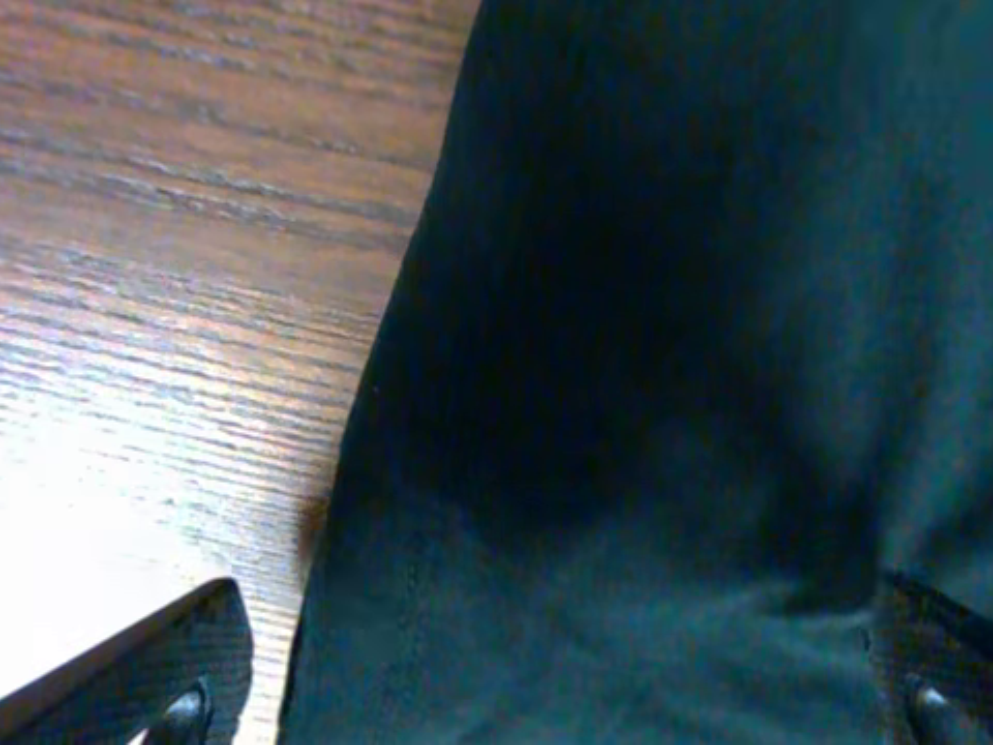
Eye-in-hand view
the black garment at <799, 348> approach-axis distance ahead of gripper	2 centimeters.
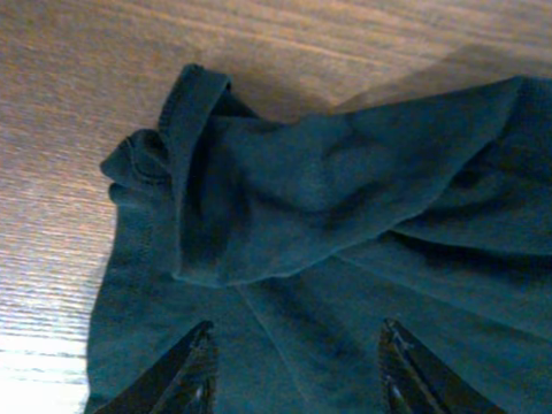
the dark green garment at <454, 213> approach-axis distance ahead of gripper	7 centimeters.
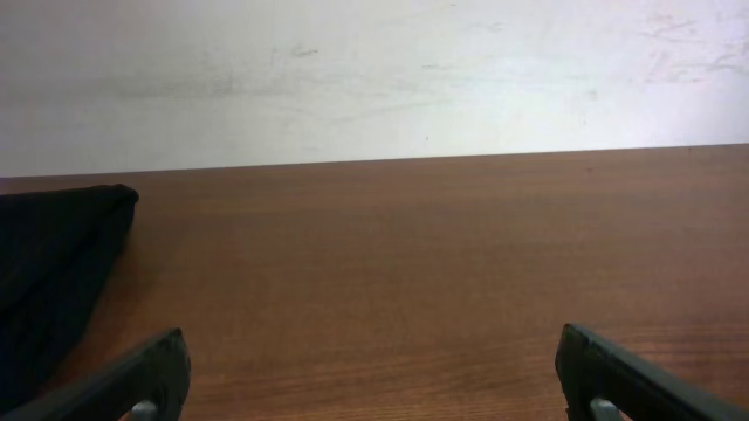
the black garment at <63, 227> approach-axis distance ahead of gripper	21 centimeters.
